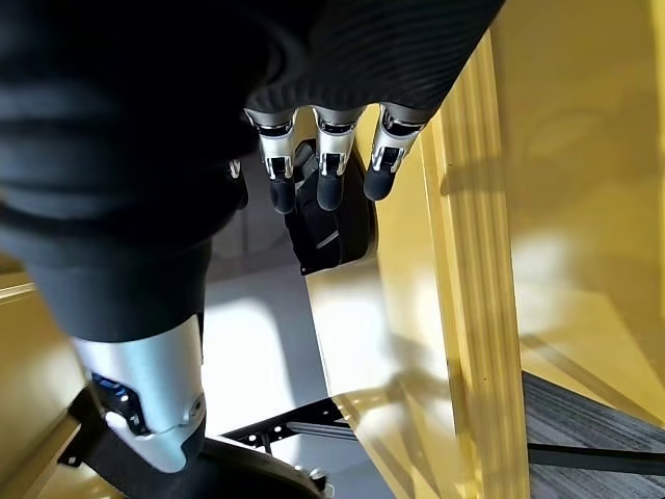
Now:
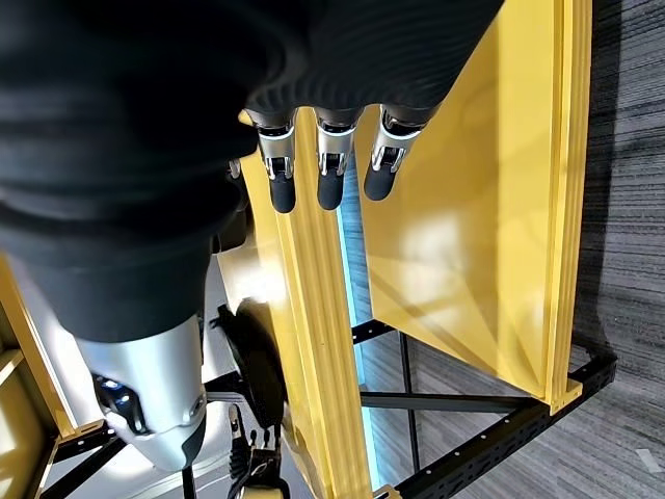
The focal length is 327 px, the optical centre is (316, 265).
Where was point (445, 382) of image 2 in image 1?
[563, 431]
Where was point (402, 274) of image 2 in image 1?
[515, 298]
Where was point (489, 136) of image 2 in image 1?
[646, 130]
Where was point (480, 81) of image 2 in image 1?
[628, 68]
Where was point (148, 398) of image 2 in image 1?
on the gripper
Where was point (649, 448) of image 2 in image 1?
out of view
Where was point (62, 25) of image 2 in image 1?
on the gripper
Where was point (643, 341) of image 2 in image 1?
out of view
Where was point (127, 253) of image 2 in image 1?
on the gripper
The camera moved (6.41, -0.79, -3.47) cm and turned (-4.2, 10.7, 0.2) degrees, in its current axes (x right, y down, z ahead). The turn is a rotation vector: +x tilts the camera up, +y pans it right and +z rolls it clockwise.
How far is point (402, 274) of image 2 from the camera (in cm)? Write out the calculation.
Same point in image 1: (515, 298)
Lens distortion: small
With the camera's turn undone = (515, 298) rotated by (4.2, -10.7, -0.2) degrees = (438, 272)
Shift in x = 438 - 402 = 36 px
Pixels from centre = 438 - 316 = 122 px
Depth = (focal length * move right - pixels from centre * move ahead) / shift = (327 * 6.41 - 122 * (-3.47)) / 36 = (2096.07 - (-423.34)) / 36 = 2519.41 / 36 = 70.0 cm
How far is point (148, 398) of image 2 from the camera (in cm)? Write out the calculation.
Same point in image 1: it moves with the camera, so can't triangulate
Depth by eye: about 7.4 cm
